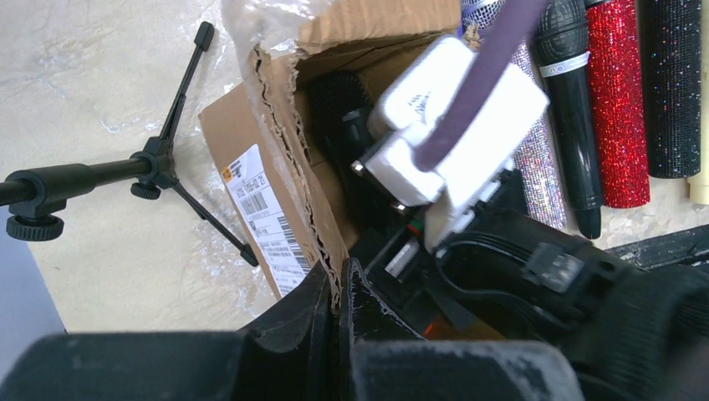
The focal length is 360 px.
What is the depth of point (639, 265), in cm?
38.9
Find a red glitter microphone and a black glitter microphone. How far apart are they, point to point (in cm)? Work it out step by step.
Red glitter microphone: pixel (614, 63), depth ≈ 30.5 cm
Black glitter microphone: pixel (668, 17), depth ≈ 30.2 cm
Difference across the image ≈ 5.7 cm
Depth difference = 30.5 − 30.2 = 0.3 cm
Total distance = √(difference across the image² + depth difference²) = √(5.7² + 0.3²) = 5.7 cm
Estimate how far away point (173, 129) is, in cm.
30.9
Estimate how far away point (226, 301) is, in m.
0.357
